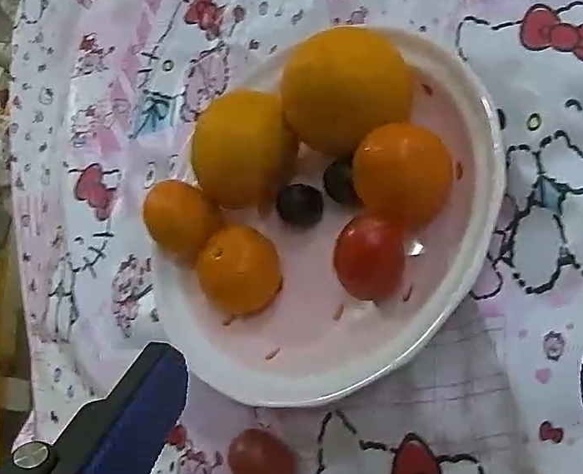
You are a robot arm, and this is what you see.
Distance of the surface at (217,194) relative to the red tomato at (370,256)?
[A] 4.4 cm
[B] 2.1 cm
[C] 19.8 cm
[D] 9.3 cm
D
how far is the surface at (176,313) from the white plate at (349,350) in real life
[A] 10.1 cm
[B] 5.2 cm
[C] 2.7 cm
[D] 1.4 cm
A
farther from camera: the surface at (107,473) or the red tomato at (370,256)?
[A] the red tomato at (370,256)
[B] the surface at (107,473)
A
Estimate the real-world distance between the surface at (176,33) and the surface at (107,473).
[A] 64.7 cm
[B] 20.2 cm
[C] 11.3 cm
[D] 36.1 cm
D
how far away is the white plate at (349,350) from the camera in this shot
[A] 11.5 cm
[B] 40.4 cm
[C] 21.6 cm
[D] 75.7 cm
C
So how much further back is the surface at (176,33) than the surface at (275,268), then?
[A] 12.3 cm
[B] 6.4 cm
A
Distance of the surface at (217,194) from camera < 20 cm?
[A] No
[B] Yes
A
